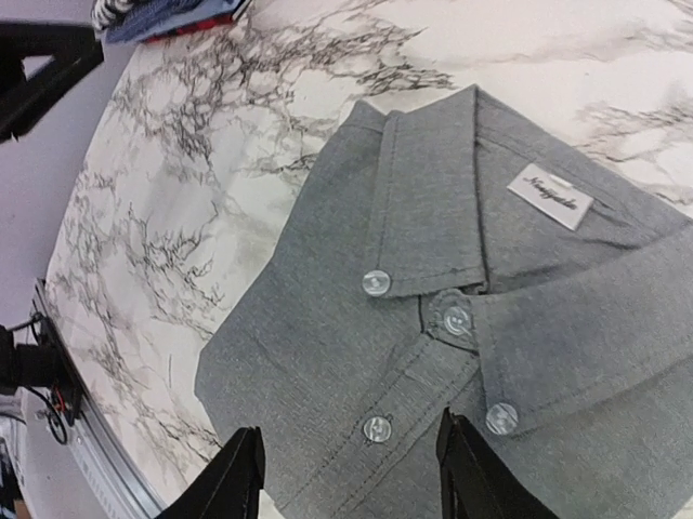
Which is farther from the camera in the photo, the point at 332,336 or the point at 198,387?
the point at 198,387

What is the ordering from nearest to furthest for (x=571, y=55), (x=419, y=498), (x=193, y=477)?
(x=419, y=498)
(x=571, y=55)
(x=193, y=477)

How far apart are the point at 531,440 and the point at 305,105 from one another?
0.245 m

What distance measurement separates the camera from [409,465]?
0.138 meters

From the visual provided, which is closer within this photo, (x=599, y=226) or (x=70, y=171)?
(x=599, y=226)

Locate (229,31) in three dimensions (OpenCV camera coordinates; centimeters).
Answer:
(-11.5, -23.9, 33.7)

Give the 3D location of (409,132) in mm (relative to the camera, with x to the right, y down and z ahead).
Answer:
(35, -59, 170)

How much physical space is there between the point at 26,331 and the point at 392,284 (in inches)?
29.64

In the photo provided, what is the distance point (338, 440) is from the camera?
0.498 feet

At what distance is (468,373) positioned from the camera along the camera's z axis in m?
0.135

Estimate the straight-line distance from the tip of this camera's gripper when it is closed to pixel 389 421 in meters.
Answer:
0.058

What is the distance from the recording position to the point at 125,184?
38.0cm

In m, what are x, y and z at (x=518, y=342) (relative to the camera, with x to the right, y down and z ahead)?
(0.064, 0.030, 0.119)

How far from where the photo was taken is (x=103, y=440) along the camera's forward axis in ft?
1.070

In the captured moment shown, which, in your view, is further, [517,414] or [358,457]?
[358,457]

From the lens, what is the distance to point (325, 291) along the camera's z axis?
0.178 metres

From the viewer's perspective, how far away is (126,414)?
30.4 centimetres

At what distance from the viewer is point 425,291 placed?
14.7cm

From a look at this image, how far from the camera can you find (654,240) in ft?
0.363

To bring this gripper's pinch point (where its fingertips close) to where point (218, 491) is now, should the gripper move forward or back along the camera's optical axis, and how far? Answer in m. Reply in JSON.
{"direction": "back", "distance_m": 0.033}

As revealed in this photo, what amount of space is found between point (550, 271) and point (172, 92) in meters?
0.409

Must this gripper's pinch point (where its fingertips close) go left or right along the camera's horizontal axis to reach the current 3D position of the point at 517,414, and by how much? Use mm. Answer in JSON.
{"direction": "right", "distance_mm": 63}

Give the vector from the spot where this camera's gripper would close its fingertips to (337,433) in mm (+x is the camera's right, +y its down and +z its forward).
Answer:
(-1, 27, 60)

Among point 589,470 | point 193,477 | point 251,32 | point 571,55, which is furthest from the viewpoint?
point 251,32

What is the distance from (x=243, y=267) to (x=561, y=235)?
0.648ft

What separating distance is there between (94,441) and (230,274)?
304mm

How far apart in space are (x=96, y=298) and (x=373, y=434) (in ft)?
1.217
